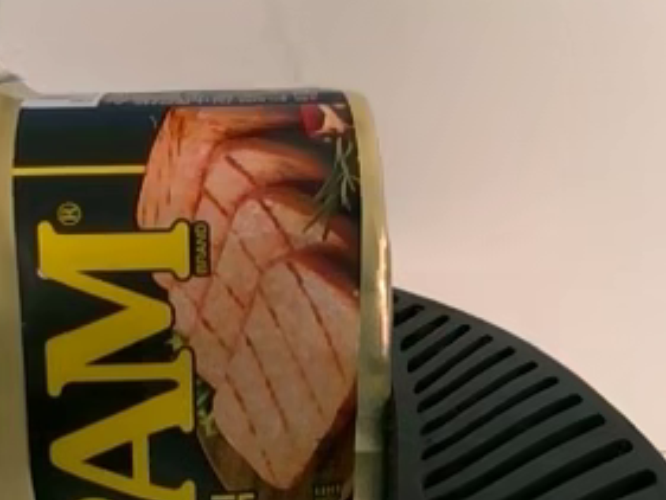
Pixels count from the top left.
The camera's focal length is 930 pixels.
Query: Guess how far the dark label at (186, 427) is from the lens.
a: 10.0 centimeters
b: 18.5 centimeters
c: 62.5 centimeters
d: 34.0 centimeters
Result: a
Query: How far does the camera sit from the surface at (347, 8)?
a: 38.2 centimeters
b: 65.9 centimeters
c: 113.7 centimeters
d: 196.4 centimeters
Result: a
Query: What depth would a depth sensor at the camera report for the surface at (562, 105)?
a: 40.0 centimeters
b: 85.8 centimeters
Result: a
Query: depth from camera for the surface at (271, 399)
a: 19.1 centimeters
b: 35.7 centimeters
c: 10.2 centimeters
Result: c
